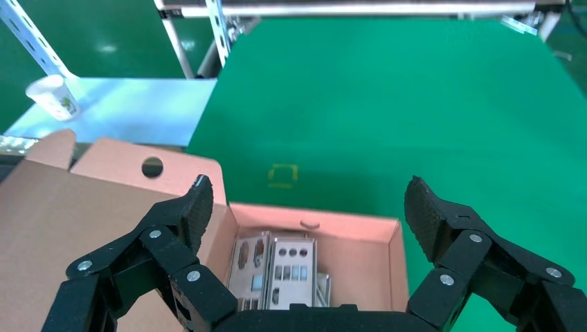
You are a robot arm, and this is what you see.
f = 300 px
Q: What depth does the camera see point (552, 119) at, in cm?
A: 42.7 cm
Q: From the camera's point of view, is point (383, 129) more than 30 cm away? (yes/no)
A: Yes
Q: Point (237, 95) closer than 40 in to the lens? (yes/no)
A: Yes
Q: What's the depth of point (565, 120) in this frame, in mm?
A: 425 mm
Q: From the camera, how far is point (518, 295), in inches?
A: 3.8 in
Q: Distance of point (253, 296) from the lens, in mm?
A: 273 mm
